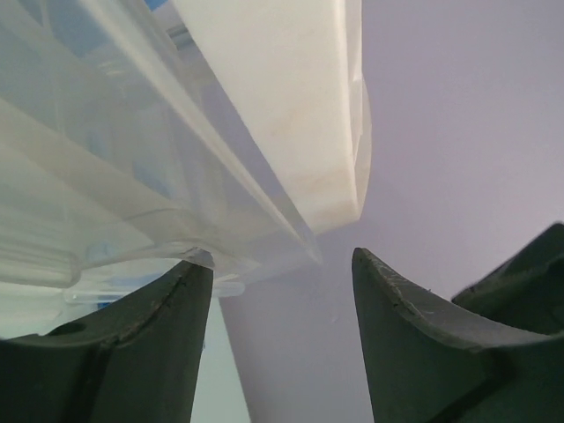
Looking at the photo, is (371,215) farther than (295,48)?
Yes

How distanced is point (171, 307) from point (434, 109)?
2.188ft

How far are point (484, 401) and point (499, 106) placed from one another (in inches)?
27.45

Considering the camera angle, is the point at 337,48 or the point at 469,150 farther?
the point at 469,150

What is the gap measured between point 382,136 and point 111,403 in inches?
25.86

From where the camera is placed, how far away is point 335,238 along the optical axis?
0.652 metres

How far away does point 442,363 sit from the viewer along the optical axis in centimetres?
6.2

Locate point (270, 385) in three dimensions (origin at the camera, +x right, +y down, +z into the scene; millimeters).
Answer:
(-20, 292, 632)

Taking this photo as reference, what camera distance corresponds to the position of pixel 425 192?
0.638 m

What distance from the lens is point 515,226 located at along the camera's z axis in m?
0.599

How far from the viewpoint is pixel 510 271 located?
0.230 metres

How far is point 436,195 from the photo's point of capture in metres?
0.634

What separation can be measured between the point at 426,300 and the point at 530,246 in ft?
0.683

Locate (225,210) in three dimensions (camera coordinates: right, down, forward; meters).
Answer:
(-0.027, -0.001, 0.179)

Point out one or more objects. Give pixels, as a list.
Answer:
- translucent drawer (48,176)

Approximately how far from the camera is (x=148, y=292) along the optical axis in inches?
3.91

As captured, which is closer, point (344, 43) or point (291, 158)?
point (344, 43)

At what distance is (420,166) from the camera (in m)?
0.645
